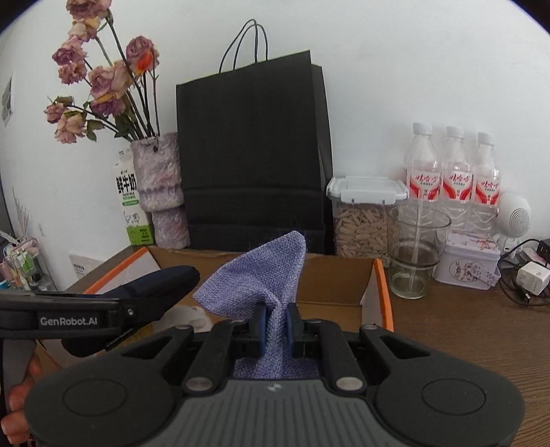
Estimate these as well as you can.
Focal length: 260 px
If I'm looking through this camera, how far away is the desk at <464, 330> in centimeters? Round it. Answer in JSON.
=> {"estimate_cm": 23}
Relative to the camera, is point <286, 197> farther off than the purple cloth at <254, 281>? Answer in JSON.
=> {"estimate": true}
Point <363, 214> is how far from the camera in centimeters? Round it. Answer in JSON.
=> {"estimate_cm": 35}
